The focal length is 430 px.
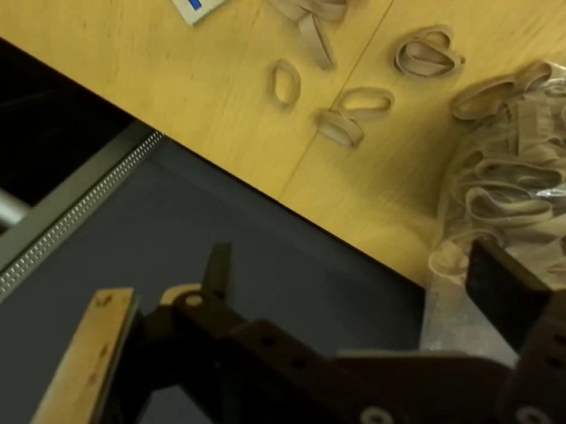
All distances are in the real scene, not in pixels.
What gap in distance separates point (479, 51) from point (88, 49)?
0.439 meters

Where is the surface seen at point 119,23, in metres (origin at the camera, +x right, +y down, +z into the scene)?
(-0.183, -0.212, 0.482)

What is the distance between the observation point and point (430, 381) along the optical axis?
8.7 cm

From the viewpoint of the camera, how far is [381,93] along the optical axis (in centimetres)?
41.3

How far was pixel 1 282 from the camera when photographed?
0.427m

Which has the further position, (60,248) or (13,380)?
(60,248)

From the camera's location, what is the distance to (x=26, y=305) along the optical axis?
17.12 inches

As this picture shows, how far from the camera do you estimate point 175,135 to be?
565 mm

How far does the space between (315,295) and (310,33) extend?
33.2 centimetres

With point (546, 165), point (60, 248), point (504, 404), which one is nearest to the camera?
point (504, 404)

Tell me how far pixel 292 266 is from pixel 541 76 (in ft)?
1.194

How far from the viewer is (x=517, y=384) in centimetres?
7.7

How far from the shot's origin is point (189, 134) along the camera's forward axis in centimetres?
55.2

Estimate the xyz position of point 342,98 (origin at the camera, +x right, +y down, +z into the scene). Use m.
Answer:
(0.060, -0.113, 0.433)

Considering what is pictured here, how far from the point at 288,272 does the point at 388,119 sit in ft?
0.833

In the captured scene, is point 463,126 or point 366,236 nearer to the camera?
point 463,126

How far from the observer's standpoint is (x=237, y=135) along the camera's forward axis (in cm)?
51.9
